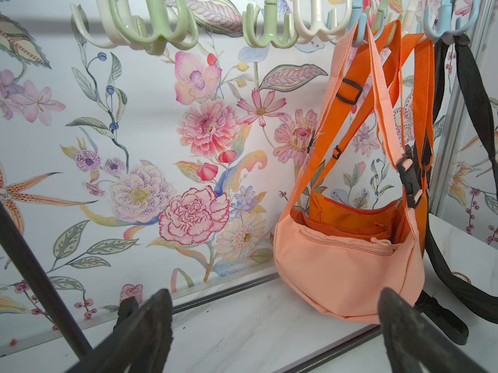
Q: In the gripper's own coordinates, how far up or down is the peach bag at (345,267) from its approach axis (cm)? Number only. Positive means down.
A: 23.0
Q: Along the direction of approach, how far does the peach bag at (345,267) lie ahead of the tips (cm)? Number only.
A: 22.5
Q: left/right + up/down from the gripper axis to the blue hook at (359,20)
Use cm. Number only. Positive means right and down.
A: (10.8, -12.8)
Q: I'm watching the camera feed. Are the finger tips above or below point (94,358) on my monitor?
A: above
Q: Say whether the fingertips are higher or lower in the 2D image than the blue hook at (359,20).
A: lower
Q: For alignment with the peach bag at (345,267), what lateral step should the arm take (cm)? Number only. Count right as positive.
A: 12.6
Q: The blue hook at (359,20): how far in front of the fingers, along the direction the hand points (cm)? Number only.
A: 27.9
